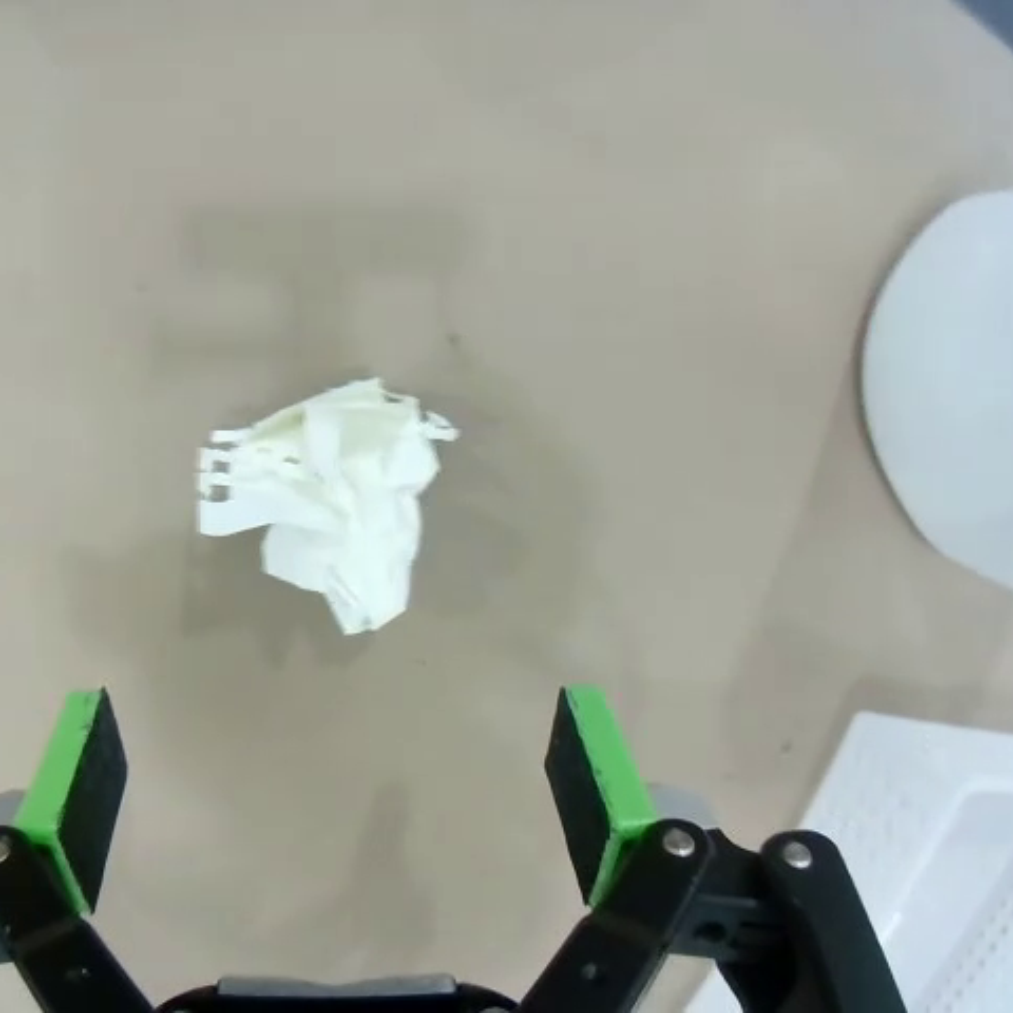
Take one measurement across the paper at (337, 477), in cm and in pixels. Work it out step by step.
Physical span ≈ 5.8 cm
Endpoints: (270, 575), (395, 395)
Span in the image = √((395 − 270)² + (575 − 395)²) = 219 px
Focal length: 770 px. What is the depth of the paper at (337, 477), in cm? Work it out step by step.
Distance = focal length × physical span ÷ span in the image = 770 × 5.8 ÷ 219 = 20.4 cm
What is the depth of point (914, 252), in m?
0.20
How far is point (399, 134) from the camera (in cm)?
19.4
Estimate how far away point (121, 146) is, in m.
0.19
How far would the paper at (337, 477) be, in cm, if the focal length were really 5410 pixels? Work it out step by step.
Distance = focal length × physical span ÷ span in the image = 5410 × 5.8 ÷ 219 = 143.3 cm
